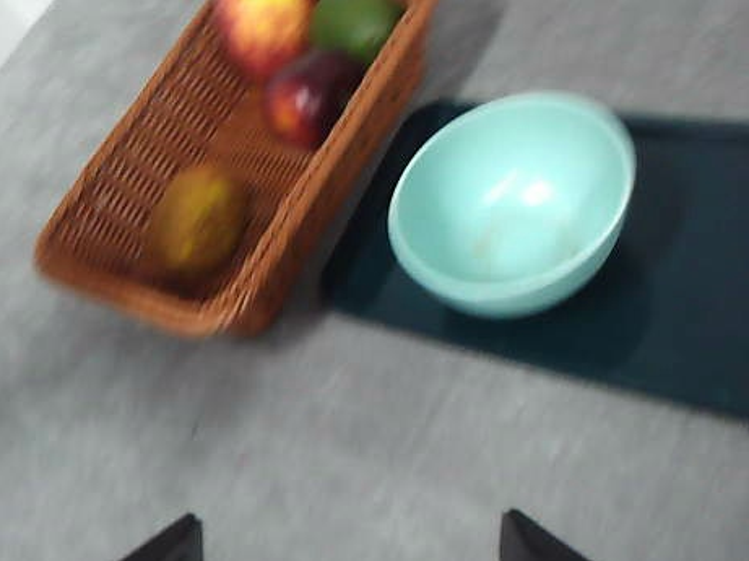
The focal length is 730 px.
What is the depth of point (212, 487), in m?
0.42
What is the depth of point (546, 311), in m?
0.39
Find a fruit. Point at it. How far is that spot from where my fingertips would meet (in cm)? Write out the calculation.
Where the fingertips would meet: pixel (353, 536), depth ≈ 12.3 cm
Fruit: pixel (260, 12), depth ≈ 50.0 cm
Ahead = object depth - fingertip depth = 50.0 - 12.3 = 37.7 cm
Right of the fingertips ≈ -6.0 cm
Down from the fingertips ≈ -26.6 cm
Distance = √(ahead² + right² + down²) = √(37.7² + (-6.0)² + (-26.6)²) = 46.5 cm
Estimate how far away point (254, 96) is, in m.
0.56
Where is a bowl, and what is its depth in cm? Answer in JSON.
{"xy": [506, 208], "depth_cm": 41.4}
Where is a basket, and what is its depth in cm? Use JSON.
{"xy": [195, 114], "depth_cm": 54.8}
